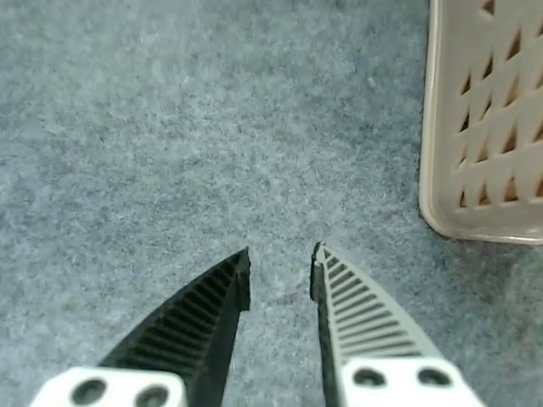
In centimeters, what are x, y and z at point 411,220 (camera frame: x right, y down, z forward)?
(6.7, 0.8, 18.3)

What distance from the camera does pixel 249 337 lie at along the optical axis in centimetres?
17.8

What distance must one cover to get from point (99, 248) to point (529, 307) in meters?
0.204

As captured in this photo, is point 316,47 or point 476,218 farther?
point 316,47

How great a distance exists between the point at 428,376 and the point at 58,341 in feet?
0.551

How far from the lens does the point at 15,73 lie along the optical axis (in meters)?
0.188

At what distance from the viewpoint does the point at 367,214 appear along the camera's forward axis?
0.602 ft

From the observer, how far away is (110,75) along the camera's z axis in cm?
18.9

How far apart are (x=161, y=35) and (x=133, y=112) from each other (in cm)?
4.1

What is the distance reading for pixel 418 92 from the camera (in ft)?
0.622

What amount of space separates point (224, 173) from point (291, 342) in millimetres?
85

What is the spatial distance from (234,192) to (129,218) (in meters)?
0.051

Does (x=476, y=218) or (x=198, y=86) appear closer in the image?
(x=476, y=218)

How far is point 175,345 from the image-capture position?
8.7cm

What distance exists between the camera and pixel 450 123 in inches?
6.50

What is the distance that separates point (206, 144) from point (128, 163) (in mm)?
38

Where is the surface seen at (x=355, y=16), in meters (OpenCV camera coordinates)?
(0.043, -0.094, 0.192)

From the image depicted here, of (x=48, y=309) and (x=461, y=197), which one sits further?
(x=48, y=309)

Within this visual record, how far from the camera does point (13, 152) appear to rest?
185 millimetres

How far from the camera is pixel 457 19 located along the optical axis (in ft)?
0.550

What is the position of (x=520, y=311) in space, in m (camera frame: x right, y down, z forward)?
(0.117, 0.051, 0.180)
